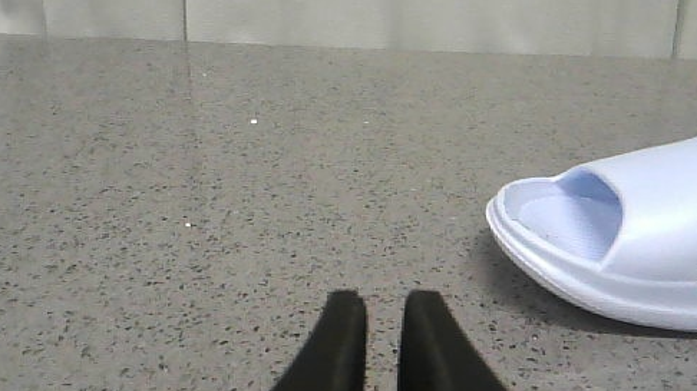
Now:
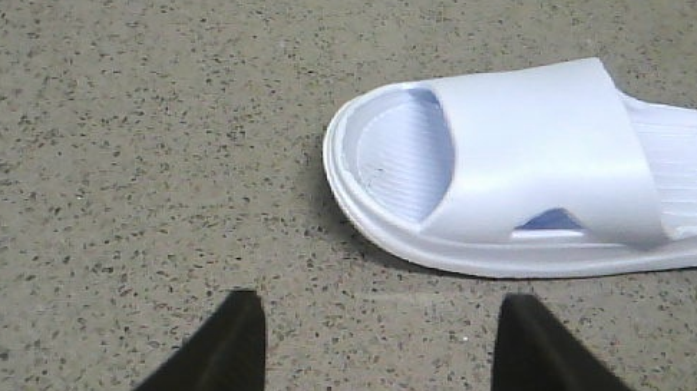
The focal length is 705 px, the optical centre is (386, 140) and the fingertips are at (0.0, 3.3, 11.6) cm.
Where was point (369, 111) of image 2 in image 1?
[524, 194]
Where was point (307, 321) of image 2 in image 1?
[500, 372]
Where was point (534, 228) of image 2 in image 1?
out of view
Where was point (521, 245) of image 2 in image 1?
out of view
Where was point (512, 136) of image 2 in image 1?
[677, 180]
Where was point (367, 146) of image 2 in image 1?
[529, 218]
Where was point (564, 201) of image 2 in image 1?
out of view
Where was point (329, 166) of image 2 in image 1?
[494, 223]
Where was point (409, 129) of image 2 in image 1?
[567, 210]
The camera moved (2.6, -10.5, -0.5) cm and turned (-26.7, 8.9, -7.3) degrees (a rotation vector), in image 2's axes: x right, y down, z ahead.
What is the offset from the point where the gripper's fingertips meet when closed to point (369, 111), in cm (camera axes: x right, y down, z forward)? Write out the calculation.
Match in image 1: (524, 194)
Lens distortion: small
Without the rotation = (524, 194) rotated by (26.7, -8.9, 7.3) degrees = (431, -135)
Parallax in y = -135 - 111 = -246 px
Pixels from centre = -135 - 140 = -275 px
Depth = (focal length * move down - pixels from centre * move ahead) / parallax = (705 * (-10.5) - (-275) * (-0.5)) / (-246) = (-7402.5 - 137.5) / (-246) = -7540 / (-246) = 30.7 cm
Right of the camera = (x - centre x) * depth / focal length = (369 - 386) * 30.7 / 705 = -0.7 cm
Down from the camera = (y - centre y) * depth / focal length = (111 - 140) * 30.7 / 705 = -1.3 cm
Offset = (right, down, depth) - fingertips = (-0.7, -1.3, 30.7) - (0.0, 3.3, 11.6) = (-0.7, -4.6, 19.1) cm
Between the fingers? no
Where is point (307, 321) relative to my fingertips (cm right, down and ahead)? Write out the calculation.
Match in image 1: (500, 372)
Lens distortion: small
Without the rotation = (500, 372) rotated by (26.7, -8.9, 7.3) degrees = (377, 39)
Parallax in y = 39 - 321 = -282 px
Pixels from centre = 39 - 140 = -101 px
Depth = (focal length * move down - pixels from centre * move ahead) / parallax = (705 * (-10.5) - (-101) * (-0.5)) / (-282) = (-7402.5 - 50.5) / (-282) = -7453 / (-282) = 26.4 cm
Right of the camera = (x - centre x) * depth / focal length = (307 - 386) * 26.4 / 705 = -3.0 cm
Down from the camera = (y - centre y) * depth / focal length = (321 - 140) * 26.4 / 705 = 6.8 cm
Offset = (right, down, depth) - fingertips = (-3.0, 6.8, 26.4) - (0.0, 3.3, 11.6) = (-3.0, 3.5, 14.8) cm
Between the fingers? no
